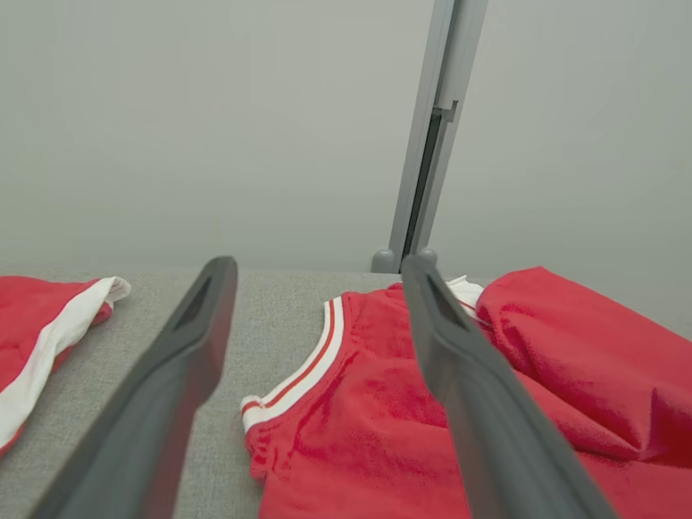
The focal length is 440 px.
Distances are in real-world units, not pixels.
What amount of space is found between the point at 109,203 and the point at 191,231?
0.14m

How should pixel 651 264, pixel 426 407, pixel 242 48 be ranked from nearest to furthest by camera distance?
pixel 426 407 → pixel 242 48 → pixel 651 264

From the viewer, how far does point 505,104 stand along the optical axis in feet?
2.39

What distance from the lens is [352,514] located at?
0.647ft

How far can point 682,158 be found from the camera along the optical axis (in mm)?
804

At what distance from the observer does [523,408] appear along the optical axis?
0.220 feet

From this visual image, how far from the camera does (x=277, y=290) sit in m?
0.41

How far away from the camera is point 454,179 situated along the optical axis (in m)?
0.78

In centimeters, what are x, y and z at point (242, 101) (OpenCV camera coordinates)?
(-15.8, -24.4, 66.6)

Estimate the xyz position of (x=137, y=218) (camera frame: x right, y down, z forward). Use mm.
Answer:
(-354, -71, 726)

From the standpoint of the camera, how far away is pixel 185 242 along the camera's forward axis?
755 mm

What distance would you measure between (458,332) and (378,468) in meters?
0.17

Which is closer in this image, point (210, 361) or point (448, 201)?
point (210, 361)

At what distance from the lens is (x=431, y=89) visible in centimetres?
69.7

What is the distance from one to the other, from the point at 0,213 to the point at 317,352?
2.264 ft

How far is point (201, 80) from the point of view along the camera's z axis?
2.121 ft

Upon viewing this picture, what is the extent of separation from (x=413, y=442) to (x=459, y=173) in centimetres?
61.7

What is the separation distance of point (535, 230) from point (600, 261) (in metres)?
0.17

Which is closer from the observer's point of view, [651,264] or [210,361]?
[210,361]

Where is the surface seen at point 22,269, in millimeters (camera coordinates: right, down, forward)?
(-306, 9, 397)

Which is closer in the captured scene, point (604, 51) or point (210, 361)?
point (210, 361)

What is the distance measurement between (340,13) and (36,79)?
458 mm

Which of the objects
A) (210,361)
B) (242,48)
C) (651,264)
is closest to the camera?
(210,361)
